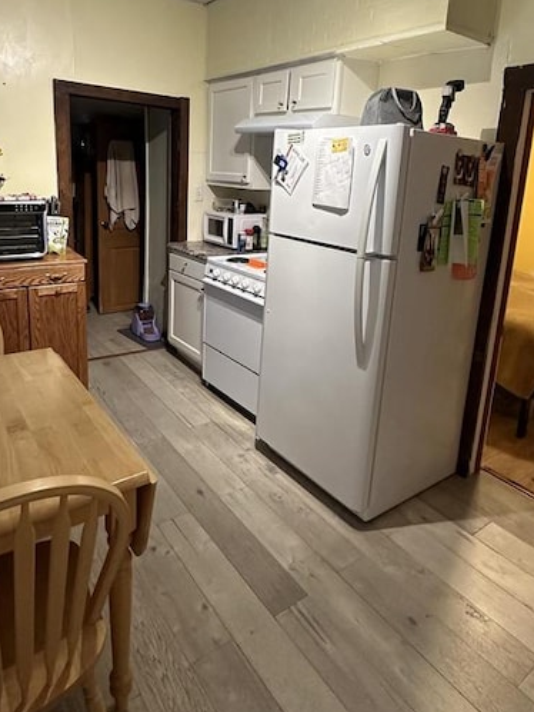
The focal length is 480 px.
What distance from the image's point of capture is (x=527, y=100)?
6.50 ft

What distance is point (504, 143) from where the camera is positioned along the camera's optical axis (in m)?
2.07

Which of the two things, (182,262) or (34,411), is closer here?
(34,411)

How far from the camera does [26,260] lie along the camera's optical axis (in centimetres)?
274

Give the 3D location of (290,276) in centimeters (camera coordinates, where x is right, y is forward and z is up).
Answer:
(11, 225, 40)

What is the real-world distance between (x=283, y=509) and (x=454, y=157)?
170 centimetres

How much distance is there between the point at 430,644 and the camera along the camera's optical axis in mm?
1805

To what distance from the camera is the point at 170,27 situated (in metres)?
3.11

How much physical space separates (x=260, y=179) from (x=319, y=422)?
1.84 m

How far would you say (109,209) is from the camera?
14.8ft

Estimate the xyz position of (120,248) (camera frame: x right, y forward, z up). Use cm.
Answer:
(-149, 470, 113)

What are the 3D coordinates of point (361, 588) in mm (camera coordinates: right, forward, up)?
(347, 1988, -820)

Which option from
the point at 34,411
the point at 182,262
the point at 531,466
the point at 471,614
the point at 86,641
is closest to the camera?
the point at 86,641

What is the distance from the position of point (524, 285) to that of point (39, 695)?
4.01 meters

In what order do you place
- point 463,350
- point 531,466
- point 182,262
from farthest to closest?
point 182,262
point 531,466
point 463,350

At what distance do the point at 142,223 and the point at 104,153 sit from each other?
763mm

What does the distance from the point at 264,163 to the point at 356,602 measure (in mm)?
2617

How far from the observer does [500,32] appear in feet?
6.48

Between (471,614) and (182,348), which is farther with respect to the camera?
(182,348)

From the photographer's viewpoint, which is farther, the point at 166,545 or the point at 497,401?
the point at 497,401

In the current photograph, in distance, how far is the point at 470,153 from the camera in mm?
1913

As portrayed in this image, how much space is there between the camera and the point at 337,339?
211 cm

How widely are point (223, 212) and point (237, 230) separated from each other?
30 centimetres
